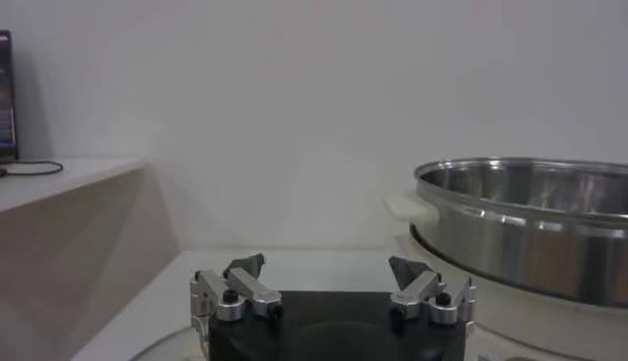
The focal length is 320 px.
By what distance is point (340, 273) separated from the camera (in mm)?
587

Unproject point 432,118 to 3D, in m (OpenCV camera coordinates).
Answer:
(0.233, -0.133, 0.636)

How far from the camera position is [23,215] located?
29.50 inches

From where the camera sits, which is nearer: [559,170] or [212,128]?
[559,170]

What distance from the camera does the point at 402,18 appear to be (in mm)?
606

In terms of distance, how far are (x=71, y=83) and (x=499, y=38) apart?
0.87m

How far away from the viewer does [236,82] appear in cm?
65.0

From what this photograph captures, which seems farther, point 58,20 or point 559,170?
point 58,20

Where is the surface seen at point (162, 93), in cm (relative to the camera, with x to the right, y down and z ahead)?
(-31.4, -19.0, 66.6)

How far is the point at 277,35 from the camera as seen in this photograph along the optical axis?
0.63 meters

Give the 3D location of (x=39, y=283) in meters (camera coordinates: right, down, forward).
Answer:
(-0.667, 0.238, 0.779)

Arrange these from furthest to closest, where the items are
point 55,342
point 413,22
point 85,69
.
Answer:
point 55,342 > point 85,69 > point 413,22

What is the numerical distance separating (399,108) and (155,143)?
51.4 cm

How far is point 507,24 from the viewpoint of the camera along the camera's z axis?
59.6 centimetres

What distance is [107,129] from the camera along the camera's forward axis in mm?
691

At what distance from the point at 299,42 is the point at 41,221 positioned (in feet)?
2.34

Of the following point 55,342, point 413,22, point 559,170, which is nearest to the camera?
point 559,170

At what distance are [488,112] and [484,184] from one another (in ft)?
0.74

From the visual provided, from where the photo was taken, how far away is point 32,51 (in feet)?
2.21

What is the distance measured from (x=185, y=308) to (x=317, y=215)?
304 mm

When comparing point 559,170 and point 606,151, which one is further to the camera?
point 606,151

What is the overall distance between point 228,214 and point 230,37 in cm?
36.0

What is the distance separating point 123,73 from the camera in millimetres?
665
